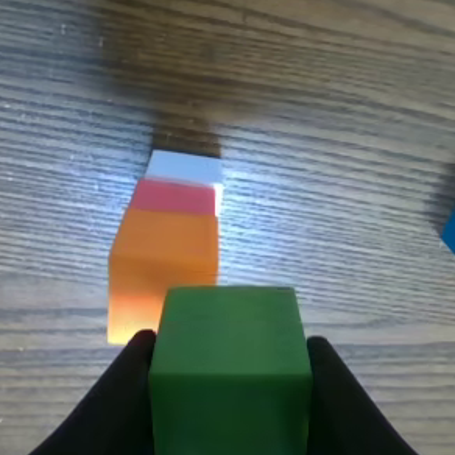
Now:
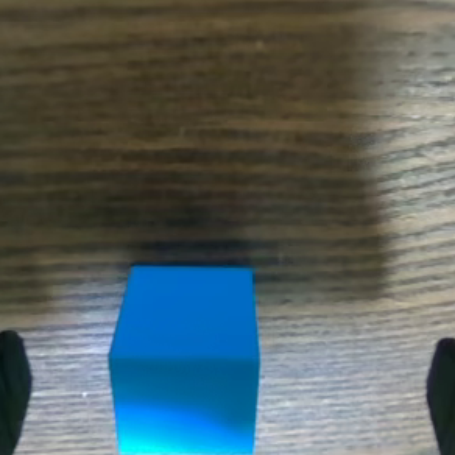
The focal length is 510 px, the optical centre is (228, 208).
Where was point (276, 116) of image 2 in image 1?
out of view
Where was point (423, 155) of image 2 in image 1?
out of view
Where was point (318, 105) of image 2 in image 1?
out of view
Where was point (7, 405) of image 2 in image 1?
on the gripper
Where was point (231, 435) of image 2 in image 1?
out of view
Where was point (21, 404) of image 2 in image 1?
on the gripper
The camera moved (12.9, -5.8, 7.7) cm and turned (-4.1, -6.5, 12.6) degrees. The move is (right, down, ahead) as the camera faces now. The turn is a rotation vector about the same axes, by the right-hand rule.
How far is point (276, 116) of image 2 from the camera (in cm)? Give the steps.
In image 1: out of view, so can't triangulate
Estimated depth ≈ 9.3 cm
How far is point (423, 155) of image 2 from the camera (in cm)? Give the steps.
In image 1: out of view, so can't triangulate
Estimated depth ≈ 9.8 cm
